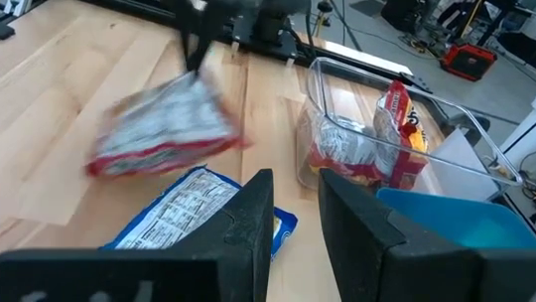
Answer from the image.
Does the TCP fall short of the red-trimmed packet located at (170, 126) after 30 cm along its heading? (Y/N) N
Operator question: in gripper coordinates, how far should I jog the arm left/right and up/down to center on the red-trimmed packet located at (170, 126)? 9.3 cm left; 3.9 cm down
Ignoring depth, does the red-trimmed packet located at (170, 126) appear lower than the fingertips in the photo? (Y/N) N
